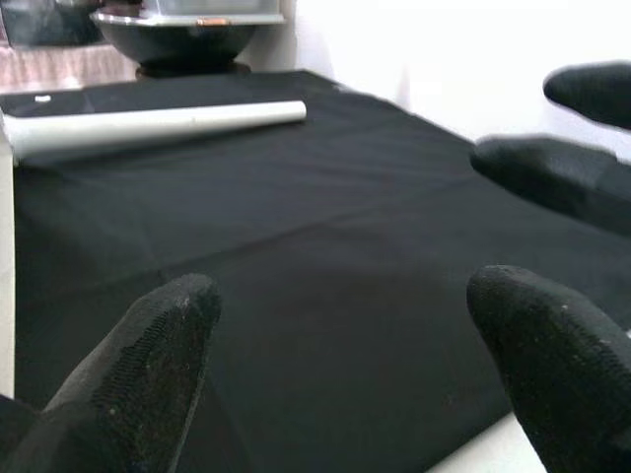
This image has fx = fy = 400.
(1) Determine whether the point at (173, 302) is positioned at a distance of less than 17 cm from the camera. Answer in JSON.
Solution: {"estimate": true}
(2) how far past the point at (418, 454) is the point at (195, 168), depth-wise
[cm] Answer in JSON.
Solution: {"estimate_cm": 29.0}
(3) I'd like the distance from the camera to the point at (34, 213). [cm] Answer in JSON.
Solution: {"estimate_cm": 41.8}
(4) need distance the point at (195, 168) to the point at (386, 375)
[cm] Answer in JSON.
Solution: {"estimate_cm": 37.1}
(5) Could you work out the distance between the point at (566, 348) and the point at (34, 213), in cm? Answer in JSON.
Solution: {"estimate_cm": 49.1}
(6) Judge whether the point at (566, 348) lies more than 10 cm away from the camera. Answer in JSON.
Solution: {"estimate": false}
